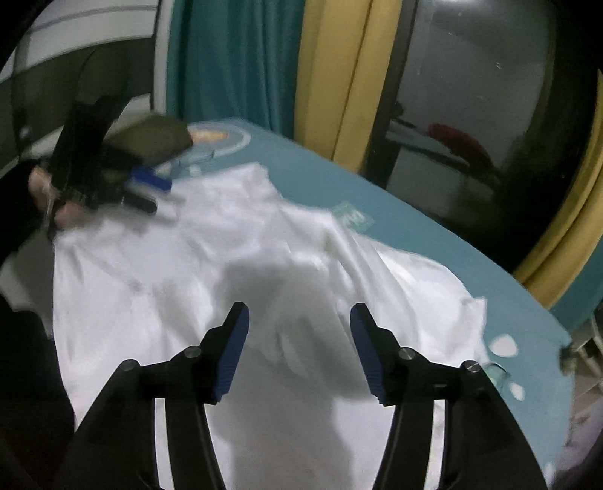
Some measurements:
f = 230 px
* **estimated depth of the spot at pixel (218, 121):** 0.630 meters
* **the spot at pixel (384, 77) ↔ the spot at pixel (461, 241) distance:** 0.362 meters
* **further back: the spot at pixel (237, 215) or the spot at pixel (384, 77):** the spot at pixel (384, 77)
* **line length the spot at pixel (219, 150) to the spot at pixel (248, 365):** 0.452 meters
